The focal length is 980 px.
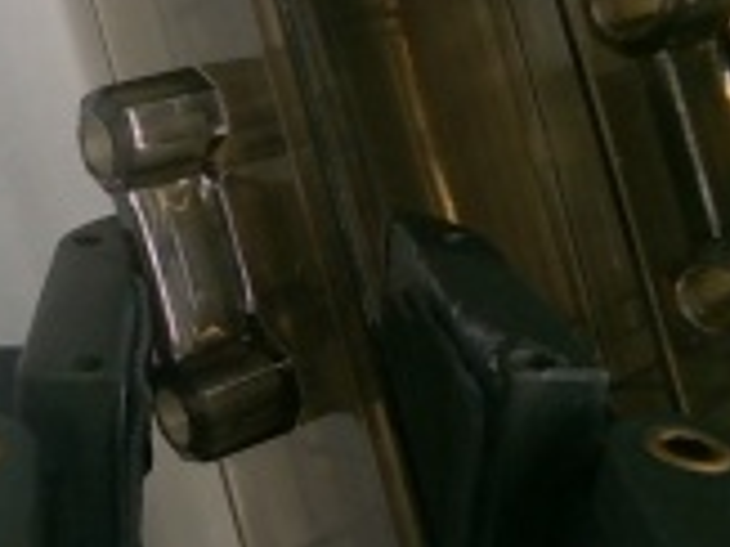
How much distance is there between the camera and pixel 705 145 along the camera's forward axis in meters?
0.09

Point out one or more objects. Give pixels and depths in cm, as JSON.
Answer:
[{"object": "small dumbbell-shaped latch", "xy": [190, 280], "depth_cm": 8.7}]

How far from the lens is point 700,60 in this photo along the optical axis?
0.09 m

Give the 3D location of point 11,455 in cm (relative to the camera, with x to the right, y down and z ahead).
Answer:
(-2.4, 1.3, 6.5)

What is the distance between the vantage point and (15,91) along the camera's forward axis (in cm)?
13.5

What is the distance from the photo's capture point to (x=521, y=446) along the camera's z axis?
75 mm

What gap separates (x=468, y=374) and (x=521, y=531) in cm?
1.2

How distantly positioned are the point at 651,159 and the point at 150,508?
90mm

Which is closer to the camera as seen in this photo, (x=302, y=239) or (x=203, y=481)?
(x=302, y=239)

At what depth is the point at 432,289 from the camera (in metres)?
0.08

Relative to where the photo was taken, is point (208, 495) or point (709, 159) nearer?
point (709, 159)

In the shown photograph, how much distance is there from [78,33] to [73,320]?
0.256 ft

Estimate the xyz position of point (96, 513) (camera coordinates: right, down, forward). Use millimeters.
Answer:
(-20, 18, 70)

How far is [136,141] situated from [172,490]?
0.253 ft

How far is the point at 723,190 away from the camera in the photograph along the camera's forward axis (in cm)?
8.7

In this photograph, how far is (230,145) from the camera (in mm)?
88

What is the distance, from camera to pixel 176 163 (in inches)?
3.38
